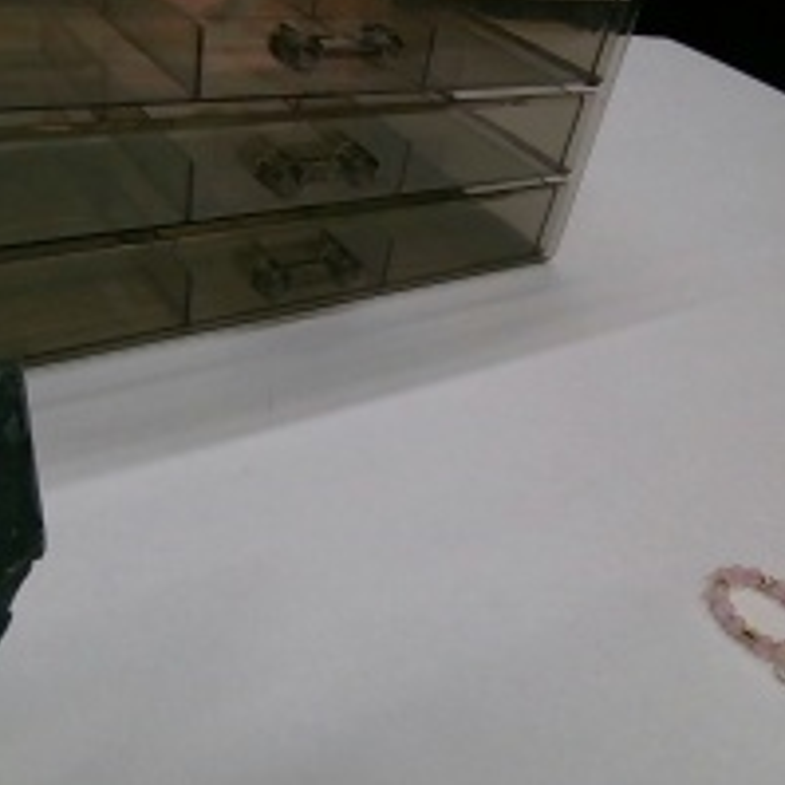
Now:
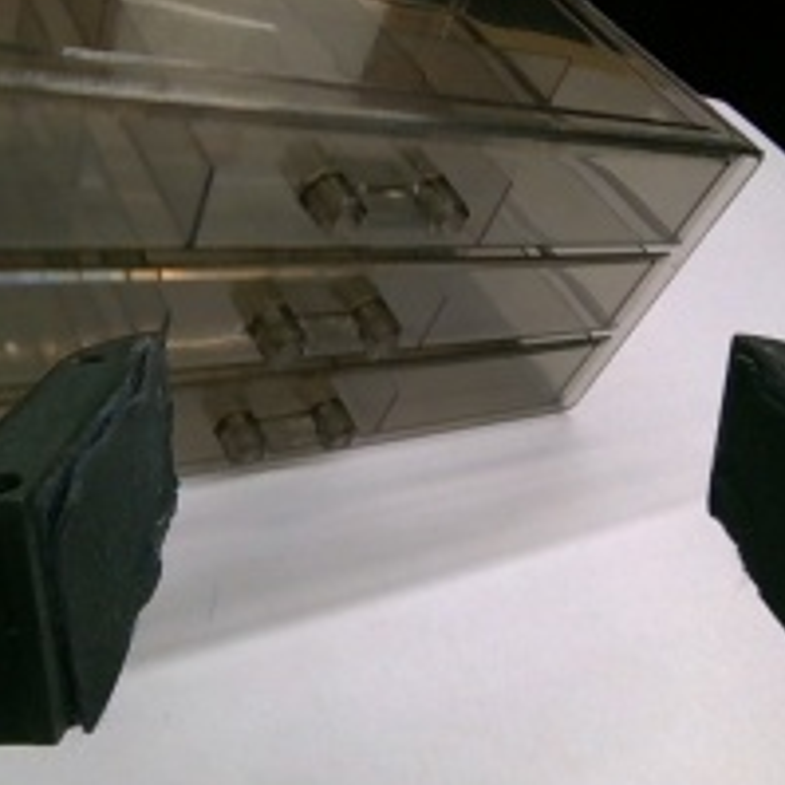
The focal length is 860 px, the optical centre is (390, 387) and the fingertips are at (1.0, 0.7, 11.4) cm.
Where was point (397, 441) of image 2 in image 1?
[405, 290]
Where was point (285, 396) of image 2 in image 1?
[299, 246]
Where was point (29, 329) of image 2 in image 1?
[92, 178]
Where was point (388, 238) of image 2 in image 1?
[350, 84]
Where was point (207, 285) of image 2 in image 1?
[215, 138]
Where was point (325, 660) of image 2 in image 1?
[364, 437]
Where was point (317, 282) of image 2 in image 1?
[302, 130]
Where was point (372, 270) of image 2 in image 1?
[345, 119]
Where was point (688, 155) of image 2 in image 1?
out of view
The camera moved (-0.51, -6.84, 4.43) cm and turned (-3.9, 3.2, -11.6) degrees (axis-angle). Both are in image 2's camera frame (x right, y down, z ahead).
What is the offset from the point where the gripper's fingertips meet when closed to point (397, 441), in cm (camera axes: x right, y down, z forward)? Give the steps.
Match in image 1: (405, 290)
Lens distortion: small
Corrected for the turn = (405, 290) rotated by (3.9, -3.2, 11.6) degrees = (383, 231)
Shift in y = 231 - 441 = -210 px
Pixels from centre = 231 - 387 = -156 px
Depth = (focal length × move down - pixels from centre × move ahead) / shift = (860 × (-6.84) - (-156) × 4.43) / (-210) = (-5882.4 - (-691.08)) / (-210) = -5191.32 / (-210) = 24.7 cm
Right of the camera = (x - centre x) × depth / focal length = (397 - 390) × 24.7 / 860 = 0.2 cm
Down from the camera = (y - centre y) × depth / focal length = (441 - 387) × 24.7 / 860 = 1.6 cm
Offset = (right, down, depth) - fingertips = (0.2, 1.6, 24.7) - (1.0, 0.7, 11.4) = (-0.8, 0.9, 13.3) cm
If I closed now, would that point be between the fingertips? no
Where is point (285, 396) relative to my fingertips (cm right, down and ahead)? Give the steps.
Match in image 1: (299, 246)
Lens distortion: small
Corrected for the turn = (299, 246) rotated by (3.9, -3.2, 11.6) degrees = (286, 164)
Shift in y = 164 - 396 = -232 px
Pixels from centre = 164 - 387 = -223 px
Depth = (focal length × move down - pixels from centre × move ahead) / shift = (860 × (-6.84) - (-223) × 4.43) / (-232) = (-5882.4 - (-987.89)) / (-232) = -4894.51 / (-232) = 21.1 cm
Right of the camera = (x - centre x) × depth / focal length = (285 - 390) × 21.1 / 860 = -2.6 cm
Down from the camera = (y - centre y) × depth / focal length = (396 - 387) × 21.1 / 860 = 0.2 cm
Offset = (right, down, depth) - fingertips = (-2.6, 0.2, 21.1) - (1.0, 0.7, 11.4) = (-3.6, -0.5, 9.7) cm
If I closed now, would that point be between the fingertips? no
